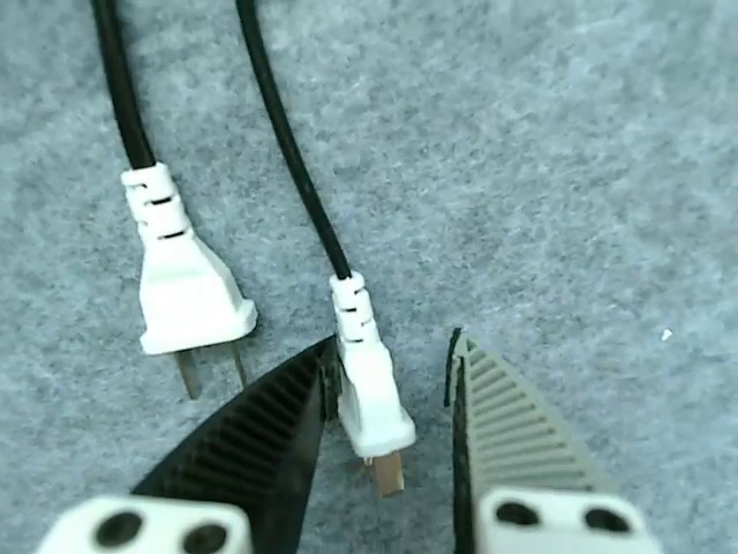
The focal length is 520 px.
Input: Which of the point at (32, 466) and the point at (10, 58) is the camera farther from?
Output: the point at (32, 466)
Input: Estimate the distance from the camera to the white two-prong plug at (371, 392). Use cm.
Output: 12.0cm
Input: What's the front-to-back distance from the point at (504, 522) to the point at (51, 246), relative to the camera in cm?
Output: 4.5cm
Input: What's the distance from my viewpoint to the point at (649, 247) in cm?
Output: 12.5cm
Input: What's the z-distance of the point at (19, 397) from the camera in cm?
Output: 13.5cm
Input: How far from the camera would you say the point at (507, 351) is in cm?
Output: 13.6cm
Input: If I drew a straight line from the point at (504, 522) to the white two-prong plug at (371, 392), how long would it be in cm?
Output: 5.0cm
